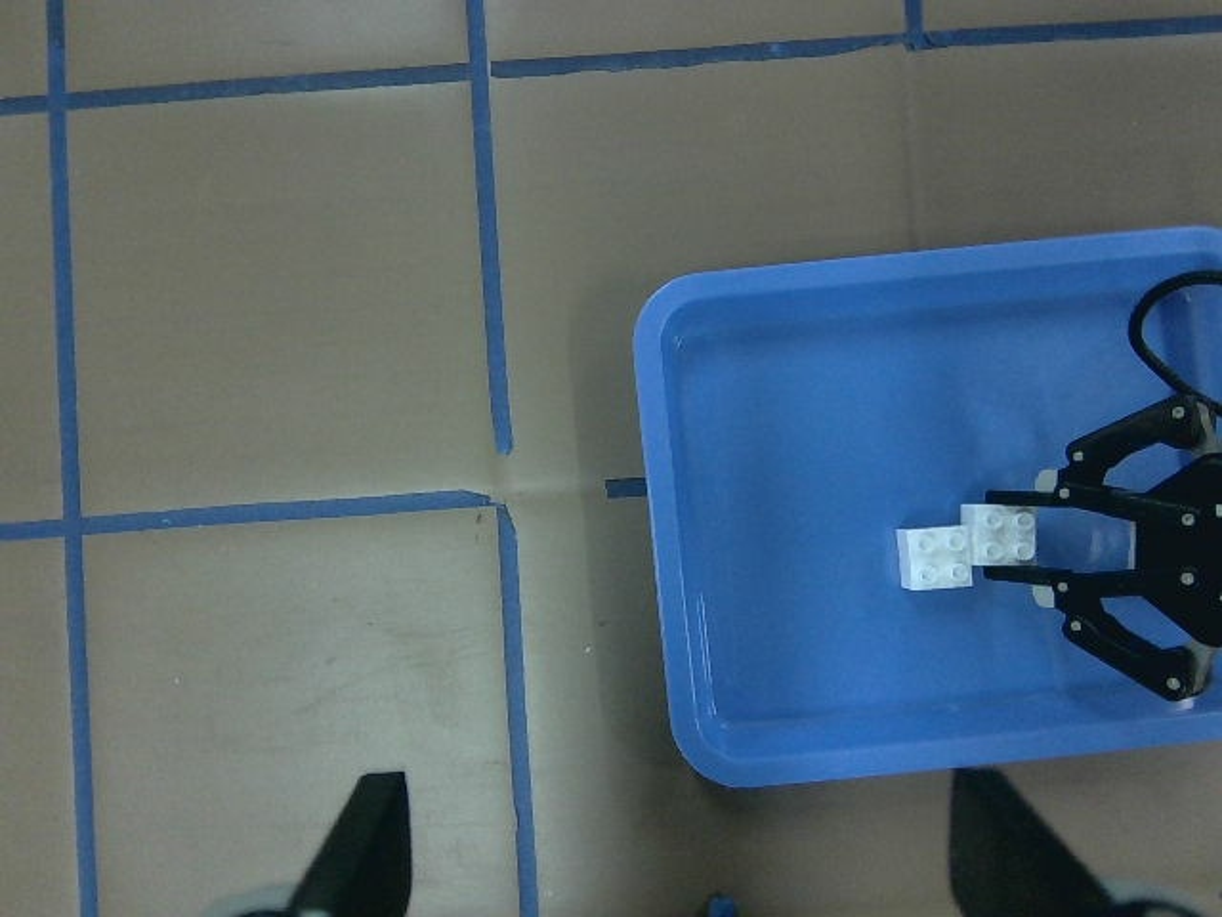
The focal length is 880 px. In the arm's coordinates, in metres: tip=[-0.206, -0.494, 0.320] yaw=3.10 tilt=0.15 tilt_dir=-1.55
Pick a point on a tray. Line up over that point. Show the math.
Tray: at (661, 574)
Spot straight below the gripper: (645, 591)
Offset right in the picture: about 0.008 m
Offset up in the picture: about 0.011 m
Picture right, in the arm's axes = (cos(yaw), sin(yaw)) = (cos(3.10), sin(3.10)) = (-0.999, 0.042)
Picture up, in the arm's axes = (-sin(yaw), cos(yaw)) = (-0.042, -0.999)
Move = offset right * picture right + offset up * picture up = 0.008 * (-0.999, 0.042) + 0.011 * (-0.042, -0.999) = (-0.008, -0.011) m
Goal = tip + move = (-0.206, -0.494) + (-0.008, -0.011) = (-0.214, -0.505) m
Length of the move = sqrt((-0.008)^2 + (-0.011)^2) = 0.014 m
Lined up before moving (within 0.02 m)? 0.014 < 0.02, so yes
